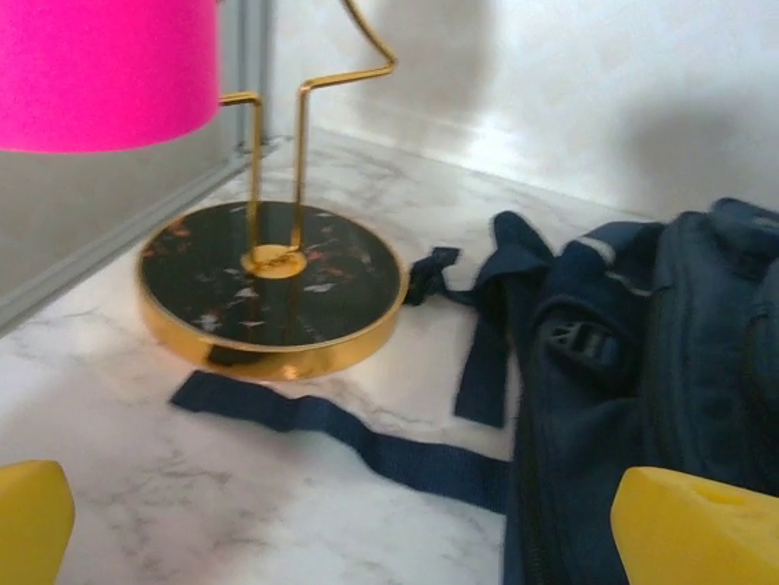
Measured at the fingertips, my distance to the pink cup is 4 inches.
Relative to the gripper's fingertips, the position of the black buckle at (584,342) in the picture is higher.
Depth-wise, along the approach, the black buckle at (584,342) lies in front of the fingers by 5 inches.
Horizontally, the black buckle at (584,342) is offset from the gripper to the right.
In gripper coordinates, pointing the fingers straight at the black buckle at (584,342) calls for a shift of 4 inches to the right and 2 inches down.
